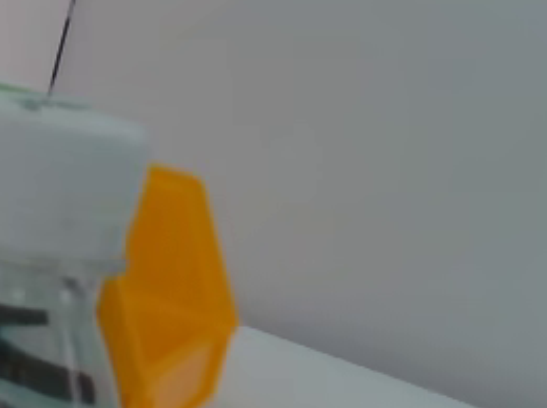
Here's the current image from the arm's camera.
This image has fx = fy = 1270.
What depth would a depth sensor at the camera report for the point at (x=409, y=120)?
(1) 85.0 centimetres (2) 60.5 centimetres (3) 43.1 centimetres (4) 30.7 centimetres
(1) 85.0 centimetres

Next, the distance between the point at (x=265, y=216) and the point at (x=128, y=174).
(1) 71.6 centimetres (2) 48.0 centimetres
(1) 71.6 centimetres

Tell me the distance from the camera to the point at (x=457, y=178).
(1) 19.5 centimetres (2) 84.6 centimetres (3) 40.6 centimetres (4) 9.3 centimetres
(2) 84.6 centimetres

Which one is more distant from the lens: the point at (x=34, y=132) or the point at (x=382, y=335)?
(1) the point at (x=34, y=132) (2) the point at (x=382, y=335)
(2) the point at (x=382, y=335)

Given the point at (x=128, y=174) and the point at (x=265, y=216), return the one farther from the camera.
(1) the point at (x=265, y=216) (2) the point at (x=128, y=174)
(1) the point at (x=265, y=216)

I want to know how far the point at (x=531, y=189) is from the camera.
(1) 20.9 centimetres (2) 41.8 centimetres (3) 83.6 centimetres
(3) 83.6 centimetres

Any idea how far the point at (x=34, y=132) is from the point at (x=409, y=120)?
(1) 70.5 centimetres (2) 34.1 centimetres (3) 301.7 centimetres (4) 145.9 centimetres
(1) 70.5 centimetres

